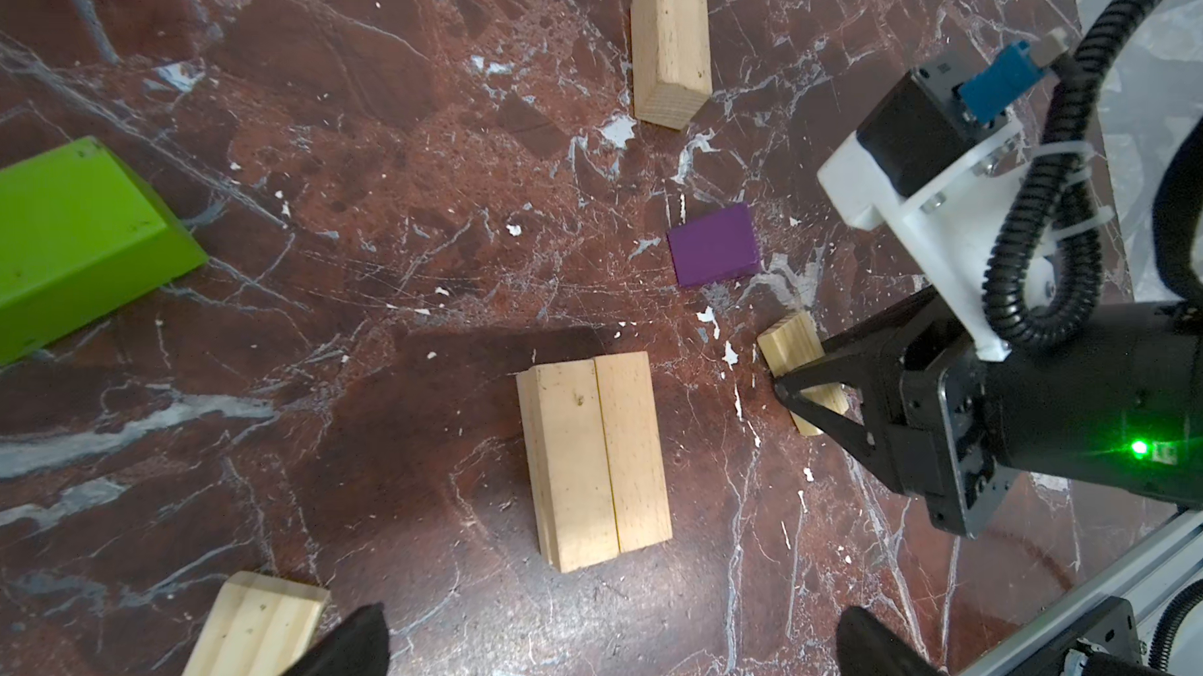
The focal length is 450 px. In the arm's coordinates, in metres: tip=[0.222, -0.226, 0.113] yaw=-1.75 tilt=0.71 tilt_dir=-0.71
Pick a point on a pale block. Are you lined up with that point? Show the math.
Pale block: pixel (625, 387)
Spot straight below the gripper: (511, 542)
Offset right in the picture ≈ 0.040 m
Offset up in the picture ≈ 0.060 m
Picture right, in the arm's axes = (cos(yaw), sin(yaw)) = (cos(-1.75), sin(-1.75)) = (-0.178, -0.984)
Picture up, in the arm's axes = (-sin(yaw), cos(yaw)) = (0.984, -0.178)
Move = offset right × picture right + offset up × picture up = 0.040 × (-0.178, -0.984) + 0.060 × (0.984, -0.178) = (0.052, -0.050) m
Target = tip + move = (0.222, -0.226) + (0.052, -0.050) = (0.274, -0.276) m
Length of the move = √(0.052² + (-0.050)²) = 0.072 m
Lined up (within 0.02 m)? 0.072 ≥ 0.02, so no
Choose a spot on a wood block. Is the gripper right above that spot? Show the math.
Wood block: pixel (264, 615)
Spot straight below the gripper: (511, 542)
Offset right in the picture ≈ -0.081 m
Offset up in the picture ≈ -0.013 m
Picture right, in the arm's axes = (cos(yaw), sin(yaw)) = (cos(-1.75), sin(-1.75)) = (-0.178, -0.984)
Picture up, in the arm's axes = (-sin(yaw), cos(yaw)) = (0.984, -0.178)
Move = offset right × picture right + offset up × picture up = -0.081 × (-0.178, -0.984) + (-0.013) × (0.984, -0.178) = (0.002, 0.082) m
Target = tip + move = (0.222, -0.226) + (0.002, 0.082) = (0.224, -0.144) m
Length of the move = √(0.002² + 0.082²) = 0.082 m
Lined up (within 0.02 m)? 0.082 ≥ 0.02, so no
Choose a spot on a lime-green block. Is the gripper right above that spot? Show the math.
Lime-green block: pixel (88, 241)
Spot straight below the gripper: (511, 542)
Offset right in the picture ≈ -0.125 m
Offset up in the picture ≈ 0.091 m
Picture right, in the arm's axes = (cos(yaw), sin(yaw)) = (cos(-1.75), sin(-1.75)) = (-0.178, -0.984)
Picture up, in the arm's axes = (-sin(yaw), cos(yaw)) = (0.984, -0.178)
Move = offset right × picture right + offset up × picture up = -0.125 × (-0.178, -0.984) + 0.091 × (0.984, -0.178) = (0.112, 0.107) m
Target = tip + move = (0.222, -0.226) + (0.112, 0.107) = (0.334, -0.119) m
Length of the move = √(0.112² + 0.107²) = 0.155 m
Lined up (within 0.02 m)? 0.155 ≥ 0.02, so no
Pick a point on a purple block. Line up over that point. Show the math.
Purple block: pixel (713, 246)
Spot straight below the gripper: (511, 542)
Offset right in the picture ≈ 0.094 m
Offset up in the picture ≈ 0.131 m
Picture right, in the arm's axes = (cos(yaw), sin(yaw)) = (cos(-1.75), sin(-1.75)) = (-0.178, -0.984)
Picture up, in the arm's axes = (-sin(yaw), cos(yaw)) = (0.984, -0.178)
Move = offset right × picture right + offset up × picture up = 0.094 × (-0.178, -0.984) + 0.131 × (0.984, -0.178) = (0.112, -0.116) m
Target = tip + move = (0.222, -0.226) + (0.112, -0.116) = (0.334, -0.342) m
Length of the move = √(0.112² + (-0.116)²) = 0.161 m
Lined up before moving (within 0.02 m)? 0.161 ≥ 0.02, so no
